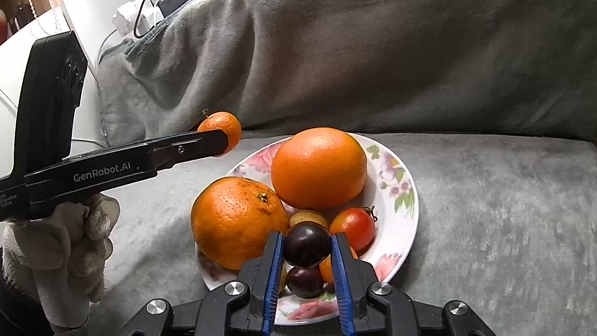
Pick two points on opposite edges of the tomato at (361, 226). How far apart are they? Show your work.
Real span ≈ 2.9 cm
Opposite edges: (340, 212), (374, 236)
Span in pixels = sqrt((374 - 340)^2 + (236 - 212)^2) = 42 px
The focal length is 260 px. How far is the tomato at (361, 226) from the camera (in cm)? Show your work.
Depth = focal length * real span / span in pixels = 260 * 2.9 / 42 = 18.0 cm
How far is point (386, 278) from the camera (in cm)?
13.2
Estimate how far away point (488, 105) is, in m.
0.204
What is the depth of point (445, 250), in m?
0.160
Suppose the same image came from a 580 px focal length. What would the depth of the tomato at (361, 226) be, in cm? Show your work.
Depth = focal length * real span / span in pixels = 580 * 2.9 / 42 = 40.0 cm
